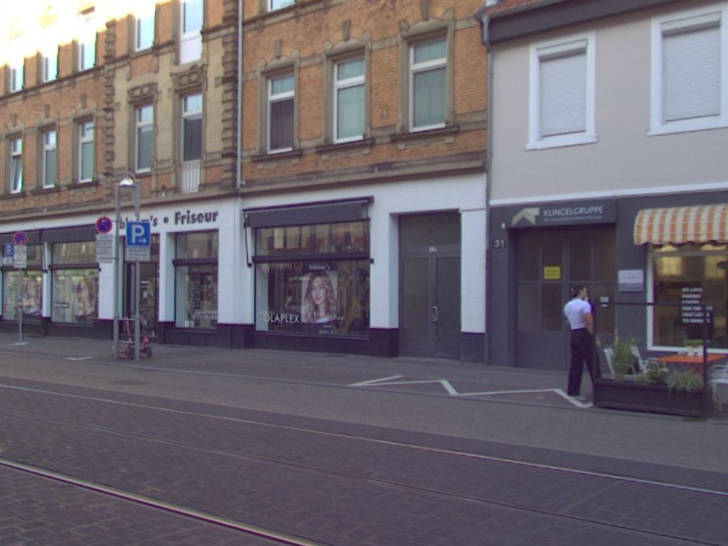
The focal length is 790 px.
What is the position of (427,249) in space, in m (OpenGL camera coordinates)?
(1.45, 0.55, -18.89)

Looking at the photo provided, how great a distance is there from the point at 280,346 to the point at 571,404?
10.3m

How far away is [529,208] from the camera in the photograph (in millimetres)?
16995

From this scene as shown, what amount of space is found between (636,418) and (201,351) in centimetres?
1284

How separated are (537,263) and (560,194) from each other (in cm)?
259

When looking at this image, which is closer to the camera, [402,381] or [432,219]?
[402,381]

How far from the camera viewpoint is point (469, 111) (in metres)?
17.9

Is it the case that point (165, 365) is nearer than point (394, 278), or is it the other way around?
point (165, 365)

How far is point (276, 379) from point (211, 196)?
8564 mm

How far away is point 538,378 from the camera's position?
15.3m

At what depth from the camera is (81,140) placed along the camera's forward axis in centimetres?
2673

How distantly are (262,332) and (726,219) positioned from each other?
1153 centimetres

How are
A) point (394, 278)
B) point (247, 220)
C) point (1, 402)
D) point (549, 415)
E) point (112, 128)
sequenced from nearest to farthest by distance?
point (1, 402)
point (549, 415)
point (394, 278)
point (247, 220)
point (112, 128)

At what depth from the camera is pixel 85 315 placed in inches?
1051

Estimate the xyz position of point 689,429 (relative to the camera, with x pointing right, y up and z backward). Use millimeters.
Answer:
(3819, -1811, -9871)

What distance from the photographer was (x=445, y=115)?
18410 mm

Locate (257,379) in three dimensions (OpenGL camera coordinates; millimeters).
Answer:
(-2088, -2028, -15346)

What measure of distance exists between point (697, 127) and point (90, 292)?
19543mm

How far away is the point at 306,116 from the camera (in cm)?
2066

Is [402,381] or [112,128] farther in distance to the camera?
[112,128]

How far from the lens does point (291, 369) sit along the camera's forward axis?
16852 mm

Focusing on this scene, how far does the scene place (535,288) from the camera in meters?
18.8

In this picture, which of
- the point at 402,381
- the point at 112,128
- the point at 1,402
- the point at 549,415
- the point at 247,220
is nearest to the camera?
the point at 1,402
